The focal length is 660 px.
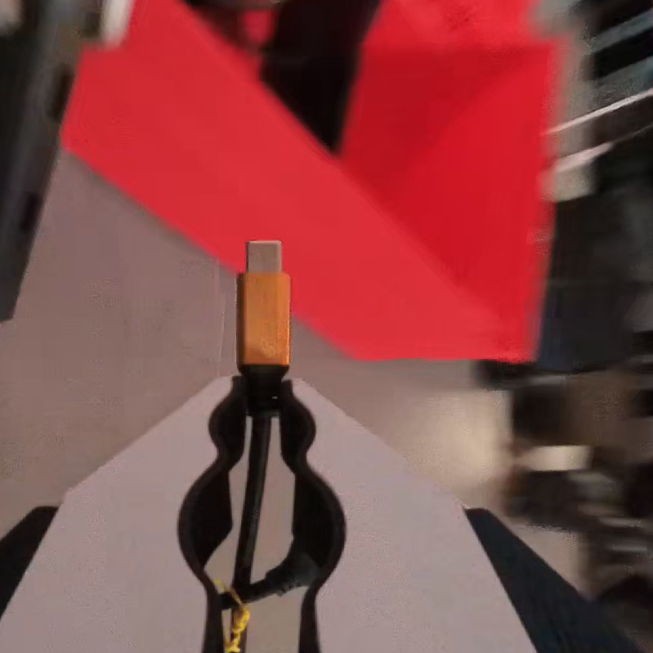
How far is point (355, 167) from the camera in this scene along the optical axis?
17.78 inches

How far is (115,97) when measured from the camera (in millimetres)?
240

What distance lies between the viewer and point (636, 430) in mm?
3019

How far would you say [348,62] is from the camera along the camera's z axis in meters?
0.31

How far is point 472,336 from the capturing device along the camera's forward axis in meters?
0.34

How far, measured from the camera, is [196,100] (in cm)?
23.0
